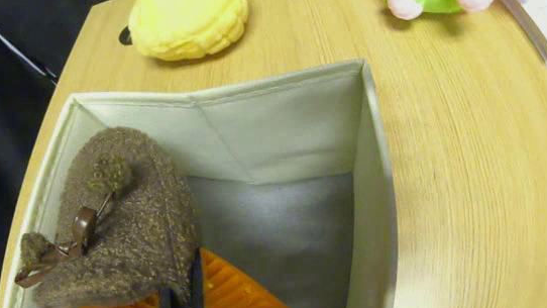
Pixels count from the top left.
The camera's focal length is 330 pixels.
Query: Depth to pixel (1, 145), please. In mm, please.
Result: 596 mm from the camera.
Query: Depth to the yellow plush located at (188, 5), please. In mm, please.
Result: 334 mm from the camera.
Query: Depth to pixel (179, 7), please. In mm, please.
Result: 333 mm from the camera.
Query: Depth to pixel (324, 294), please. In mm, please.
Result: 263 mm from the camera.
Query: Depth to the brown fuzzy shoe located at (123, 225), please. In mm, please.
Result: 122 mm from the camera.
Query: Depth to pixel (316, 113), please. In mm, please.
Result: 197 mm from the camera.
